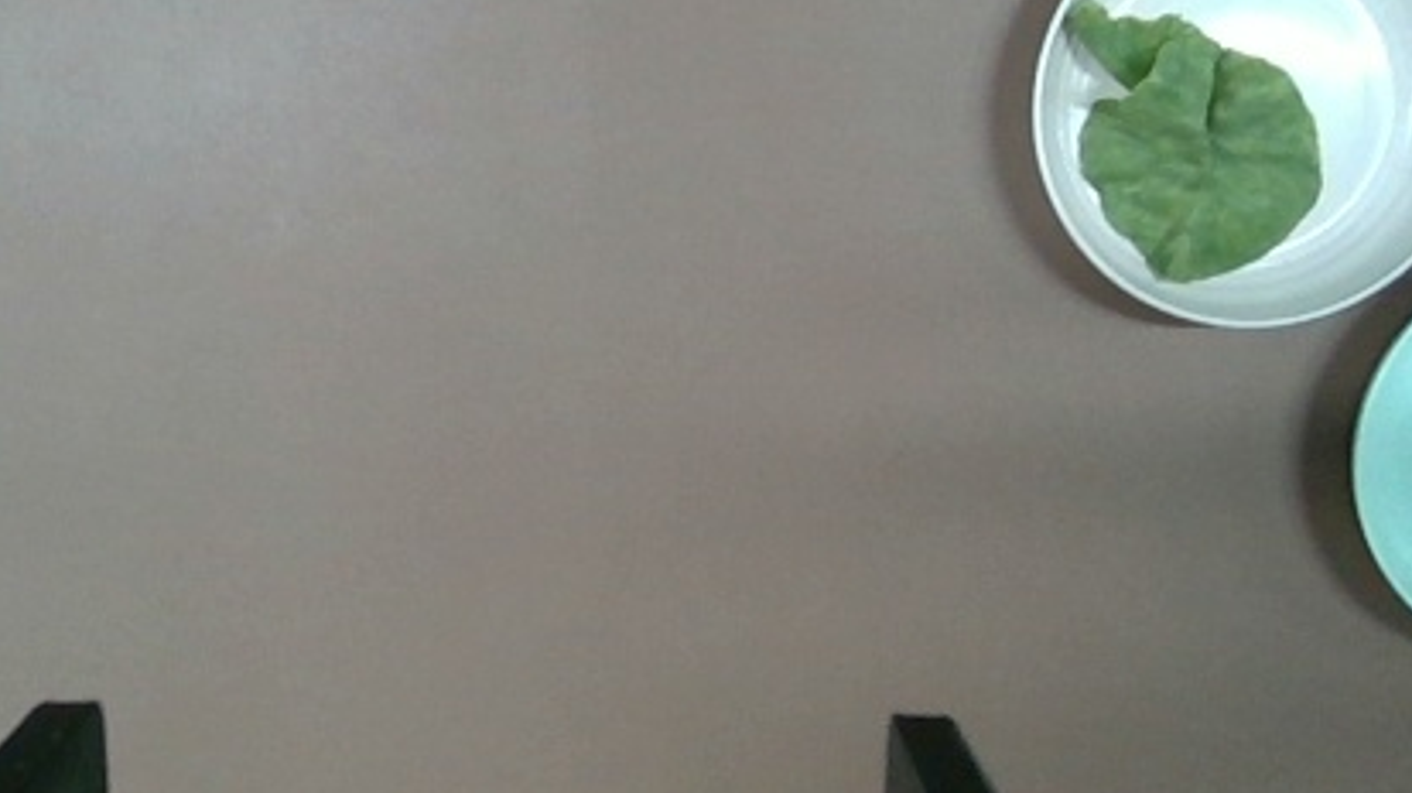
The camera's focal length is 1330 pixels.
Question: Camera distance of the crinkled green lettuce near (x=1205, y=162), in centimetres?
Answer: That's 58.8 cm.

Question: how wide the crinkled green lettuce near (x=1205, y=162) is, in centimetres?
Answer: That'd be about 10.2 cm.

